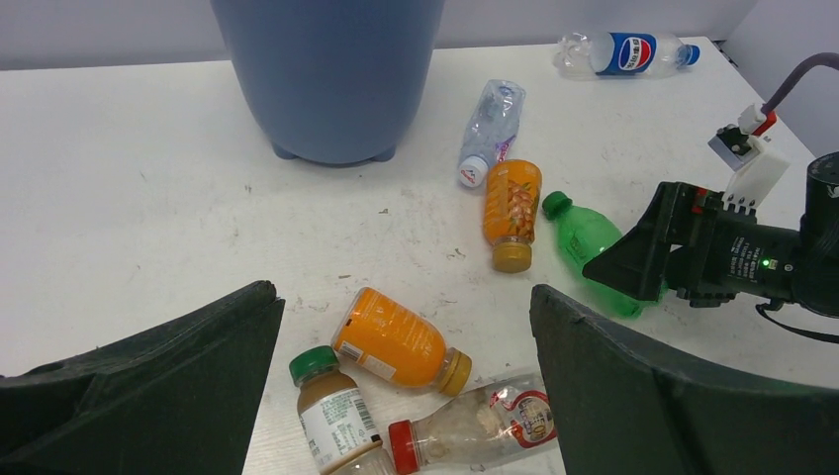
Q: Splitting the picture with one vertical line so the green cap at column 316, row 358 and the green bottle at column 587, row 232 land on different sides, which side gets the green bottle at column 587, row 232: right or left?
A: right
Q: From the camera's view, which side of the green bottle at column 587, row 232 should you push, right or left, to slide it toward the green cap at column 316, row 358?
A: right
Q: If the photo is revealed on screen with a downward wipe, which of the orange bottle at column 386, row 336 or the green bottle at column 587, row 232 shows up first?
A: the green bottle
